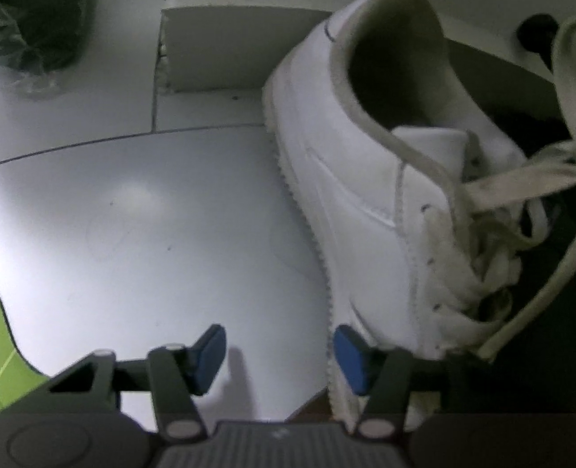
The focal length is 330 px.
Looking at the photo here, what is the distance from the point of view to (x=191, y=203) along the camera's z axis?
191 millimetres

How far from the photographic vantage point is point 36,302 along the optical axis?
157mm

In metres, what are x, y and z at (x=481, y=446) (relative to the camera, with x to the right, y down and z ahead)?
(0.038, 0.040, 0.045)

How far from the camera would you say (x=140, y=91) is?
19.7cm

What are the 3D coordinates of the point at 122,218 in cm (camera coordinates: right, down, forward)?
(-9.9, -1.0, 18.0)

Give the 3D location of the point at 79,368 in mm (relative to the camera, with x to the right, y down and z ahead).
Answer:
(-61, 39, 77)

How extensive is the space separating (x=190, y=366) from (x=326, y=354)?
113 mm

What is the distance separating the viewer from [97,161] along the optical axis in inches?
7.17

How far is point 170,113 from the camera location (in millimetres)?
198

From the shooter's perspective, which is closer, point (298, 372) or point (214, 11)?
point (214, 11)

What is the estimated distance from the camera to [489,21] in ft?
0.556

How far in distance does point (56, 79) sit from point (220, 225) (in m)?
0.178

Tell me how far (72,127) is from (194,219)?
112 millimetres

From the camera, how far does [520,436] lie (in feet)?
0.146

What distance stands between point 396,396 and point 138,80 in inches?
9.28

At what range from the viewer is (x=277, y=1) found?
0.149 metres

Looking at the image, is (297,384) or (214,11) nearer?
(214,11)

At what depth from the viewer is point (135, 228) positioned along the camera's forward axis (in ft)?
0.592

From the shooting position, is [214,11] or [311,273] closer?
[214,11]

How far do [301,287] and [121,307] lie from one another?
0.354 feet

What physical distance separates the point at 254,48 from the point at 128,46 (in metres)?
0.107
